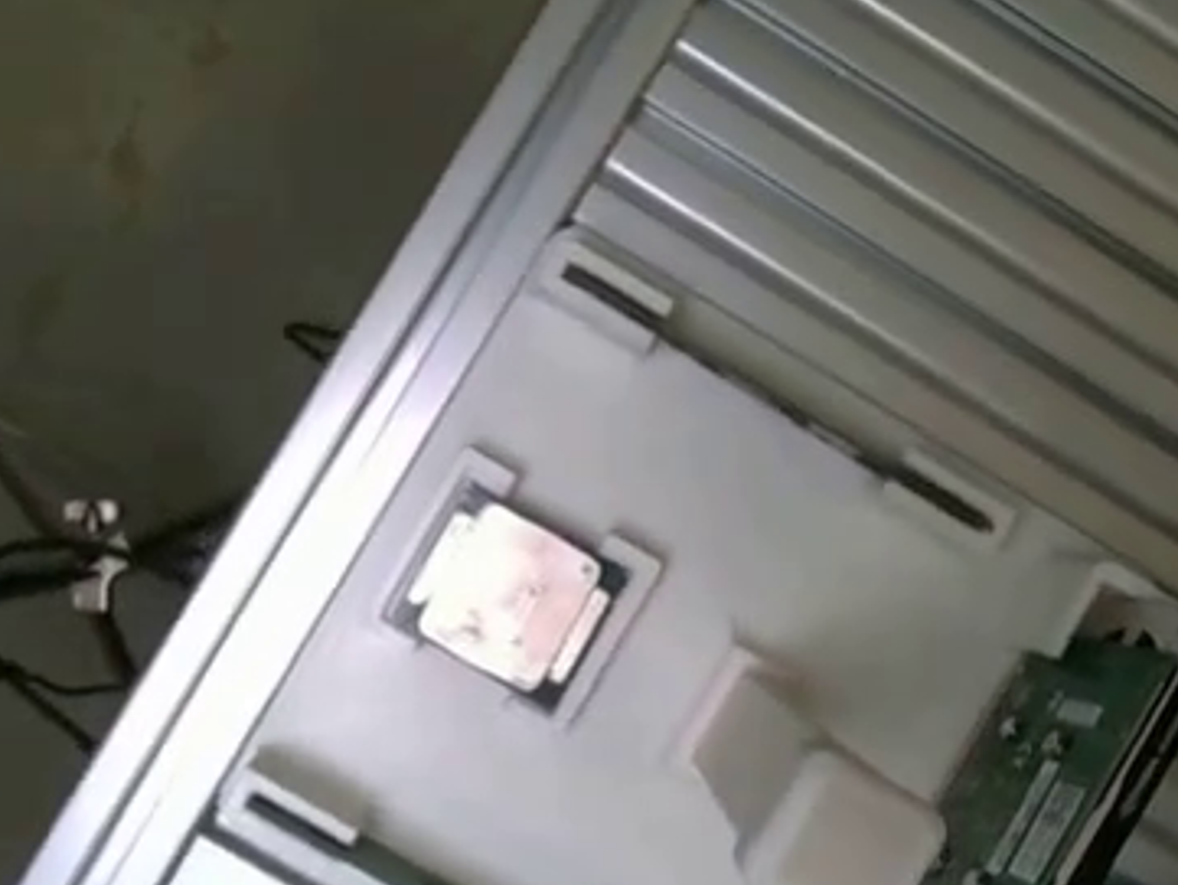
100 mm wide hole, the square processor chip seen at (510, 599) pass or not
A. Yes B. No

A. Yes

